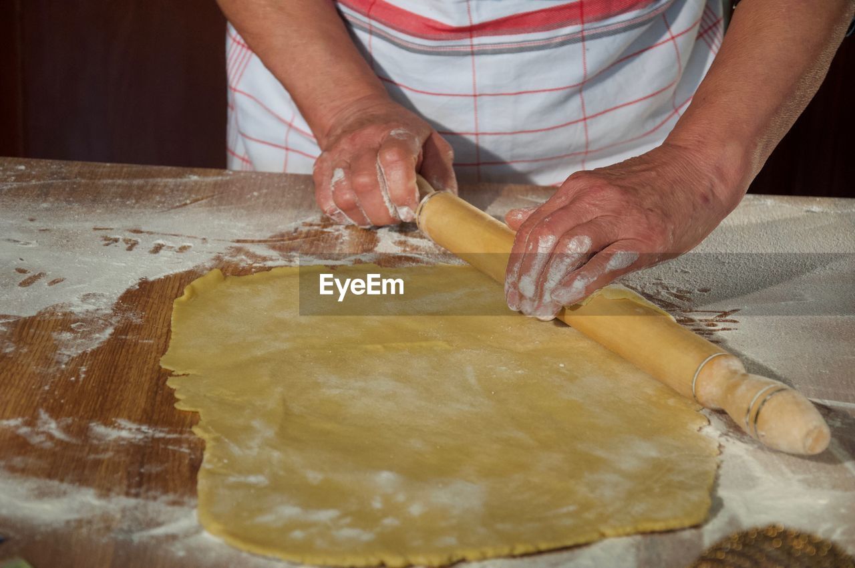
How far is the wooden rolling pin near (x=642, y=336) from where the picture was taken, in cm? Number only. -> 78.3
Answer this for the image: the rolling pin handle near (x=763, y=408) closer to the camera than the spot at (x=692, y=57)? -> Yes
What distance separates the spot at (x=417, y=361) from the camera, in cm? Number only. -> 79.4
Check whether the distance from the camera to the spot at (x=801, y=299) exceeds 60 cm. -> Yes
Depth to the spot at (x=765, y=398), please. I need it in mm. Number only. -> 704
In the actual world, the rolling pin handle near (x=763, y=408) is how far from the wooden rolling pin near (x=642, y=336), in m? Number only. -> 0.102
